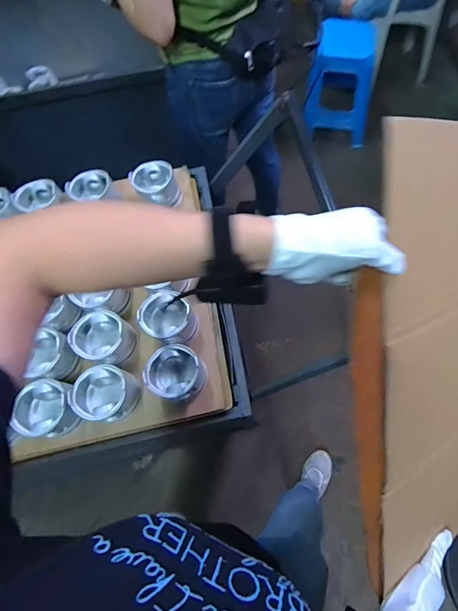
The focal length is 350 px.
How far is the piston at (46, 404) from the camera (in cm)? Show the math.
Opposite edges: (10, 421), (81, 421)
Actual size: about 13.7 cm
Size in pixels = 81 - 10 = 71 px
Distance from the camera = focal length * actual size / size in pixels = 350 * 13.7 / 71 = 67.5 cm
